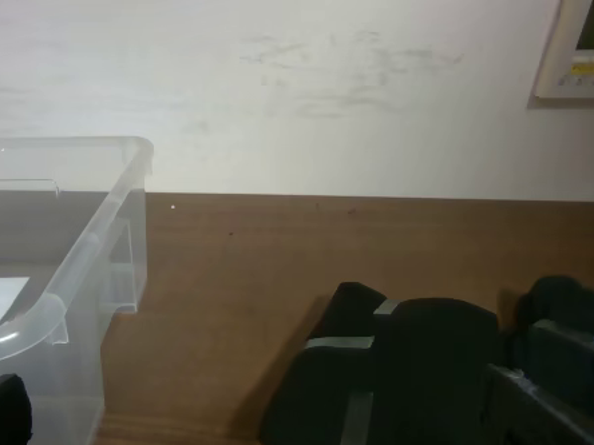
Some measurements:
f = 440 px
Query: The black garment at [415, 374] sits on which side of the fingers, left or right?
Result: right
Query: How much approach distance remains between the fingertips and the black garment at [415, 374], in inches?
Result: roughly 5.2 inches
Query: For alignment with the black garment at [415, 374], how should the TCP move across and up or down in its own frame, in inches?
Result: right: 4.2 inches, then down: 4.4 inches
